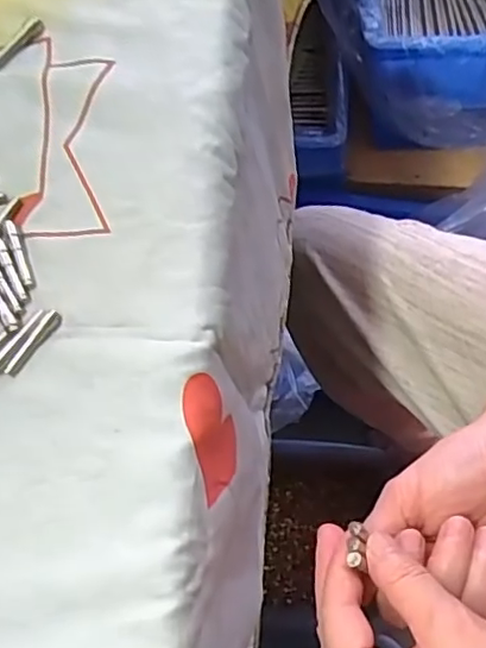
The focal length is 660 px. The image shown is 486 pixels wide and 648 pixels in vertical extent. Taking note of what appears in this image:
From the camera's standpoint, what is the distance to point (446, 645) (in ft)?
0.68

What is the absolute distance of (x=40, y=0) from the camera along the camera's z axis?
0.33 meters

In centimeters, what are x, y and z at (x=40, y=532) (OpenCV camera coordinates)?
(-6.9, 7.5, 24.6)

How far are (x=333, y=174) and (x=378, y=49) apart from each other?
0.635ft

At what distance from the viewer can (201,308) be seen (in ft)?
0.88

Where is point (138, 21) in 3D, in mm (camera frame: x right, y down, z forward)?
(-41, -128, 321)

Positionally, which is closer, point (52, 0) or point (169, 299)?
point (169, 299)

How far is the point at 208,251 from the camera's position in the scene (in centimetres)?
27.9

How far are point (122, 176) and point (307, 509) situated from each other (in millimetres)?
672

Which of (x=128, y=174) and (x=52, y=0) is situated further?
(x=52, y=0)

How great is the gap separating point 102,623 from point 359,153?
88.5cm

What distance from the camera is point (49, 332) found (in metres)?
0.27

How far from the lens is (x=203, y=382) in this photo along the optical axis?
0.26 metres

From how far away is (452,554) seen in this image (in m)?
0.25

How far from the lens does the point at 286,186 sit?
42.1cm

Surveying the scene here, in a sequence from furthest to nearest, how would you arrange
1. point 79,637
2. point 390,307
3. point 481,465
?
point 390,307
point 481,465
point 79,637

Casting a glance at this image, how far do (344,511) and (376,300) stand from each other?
1.479ft

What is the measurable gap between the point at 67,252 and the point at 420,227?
334 millimetres

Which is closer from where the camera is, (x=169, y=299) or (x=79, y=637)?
(x=79, y=637)

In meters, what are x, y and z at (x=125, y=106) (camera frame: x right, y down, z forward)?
(-0.045, -0.088, 0.304)

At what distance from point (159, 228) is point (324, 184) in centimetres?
75.8

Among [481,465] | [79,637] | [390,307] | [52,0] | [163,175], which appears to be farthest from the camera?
[390,307]

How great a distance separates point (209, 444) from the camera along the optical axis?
0.26 m
